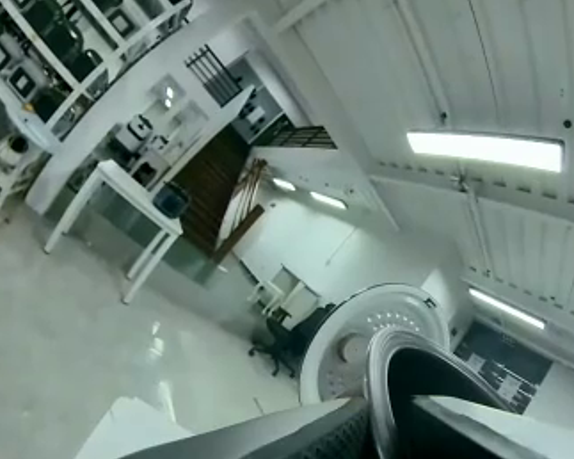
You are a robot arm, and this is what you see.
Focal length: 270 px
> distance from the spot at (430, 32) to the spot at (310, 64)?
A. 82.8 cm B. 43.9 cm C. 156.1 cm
C. 156.1 cm
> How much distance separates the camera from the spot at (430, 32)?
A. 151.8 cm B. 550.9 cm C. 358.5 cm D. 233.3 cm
A. 151.8 cm
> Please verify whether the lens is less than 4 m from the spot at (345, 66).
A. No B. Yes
B. Yes
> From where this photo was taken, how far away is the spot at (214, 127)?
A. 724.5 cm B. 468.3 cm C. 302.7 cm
B. 468.3 cm
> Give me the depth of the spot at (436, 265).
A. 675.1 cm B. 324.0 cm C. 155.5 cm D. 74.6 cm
B. 324.0 cm
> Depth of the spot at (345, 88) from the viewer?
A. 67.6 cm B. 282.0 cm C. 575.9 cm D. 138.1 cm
B. 282.0 cm
